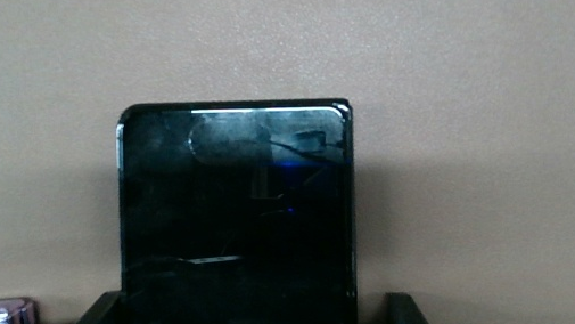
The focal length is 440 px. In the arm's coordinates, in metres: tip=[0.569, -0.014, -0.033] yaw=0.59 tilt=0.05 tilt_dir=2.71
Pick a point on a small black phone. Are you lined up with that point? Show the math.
Small black phone: pixel (239, 288)
Where the gripper would land: (257, 303)
Error right in the picture ≈ -0.001 m
Error up in the picture ≈ 0.021 m
Picture right, in the arm's axes = (cos(yaw), sin(yaw)) = (cos(0.59), sin(0.59)) = (0.831, 0.556)
Picture up, in the arm's axes = (-sin(yaw), cos(yaw)) = (-0.556, 0.831)
Move = error right · picture right + error up · picture up = -0.001 · (0.831, 0.556) + 0.021 · (-0.556, 0.831) = (-0.013, 0.017) m
Target = tip + move = (0.569, -0.014) + (-0.013, 0.017) = (0.556, 0.003) m
Distance to move = √((-0.013)² + 0.017²) = 0.021 m
Lined up (within 0.02 m)? 0.021 ≥ 0.02, so no
